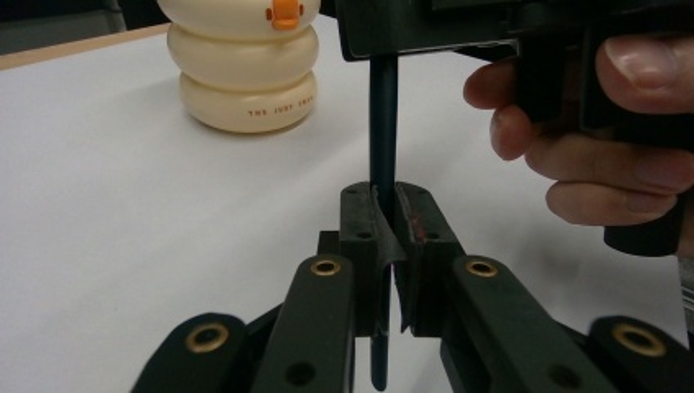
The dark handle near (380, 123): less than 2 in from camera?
no
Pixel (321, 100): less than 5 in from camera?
no
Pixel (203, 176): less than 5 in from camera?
no
